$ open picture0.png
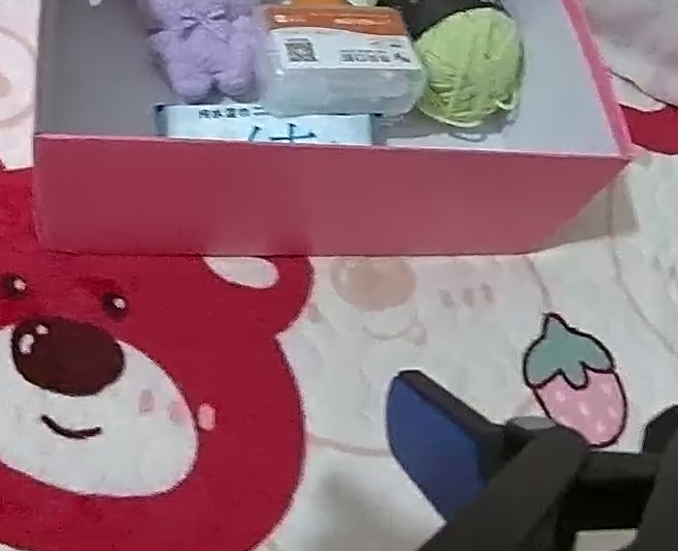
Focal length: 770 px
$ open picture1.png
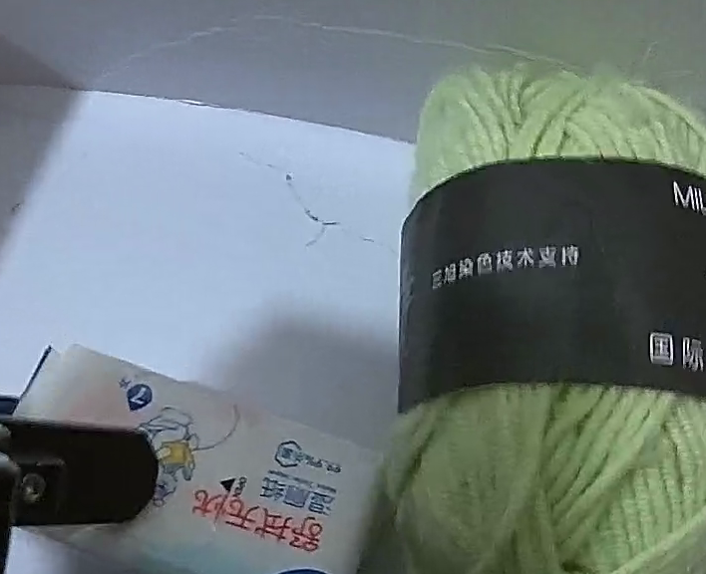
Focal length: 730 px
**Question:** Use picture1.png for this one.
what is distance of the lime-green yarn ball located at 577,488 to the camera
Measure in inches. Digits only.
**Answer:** 4.2

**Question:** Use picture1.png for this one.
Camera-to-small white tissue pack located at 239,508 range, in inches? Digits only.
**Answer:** 5.5

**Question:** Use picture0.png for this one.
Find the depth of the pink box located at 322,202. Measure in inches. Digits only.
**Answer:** 14.0

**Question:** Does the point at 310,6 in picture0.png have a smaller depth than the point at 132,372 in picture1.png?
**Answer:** no

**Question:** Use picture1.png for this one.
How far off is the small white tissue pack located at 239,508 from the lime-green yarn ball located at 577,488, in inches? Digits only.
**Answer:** 2.6

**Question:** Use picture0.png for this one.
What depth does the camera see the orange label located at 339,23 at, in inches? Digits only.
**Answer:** 16.2

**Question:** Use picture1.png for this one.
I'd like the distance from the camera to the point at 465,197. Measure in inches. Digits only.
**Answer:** 5.3

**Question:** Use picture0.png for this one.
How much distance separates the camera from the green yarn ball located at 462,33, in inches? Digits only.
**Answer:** 16.6

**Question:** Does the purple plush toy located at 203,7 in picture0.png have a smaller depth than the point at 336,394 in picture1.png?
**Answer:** no

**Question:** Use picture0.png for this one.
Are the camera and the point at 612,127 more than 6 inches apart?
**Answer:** yes

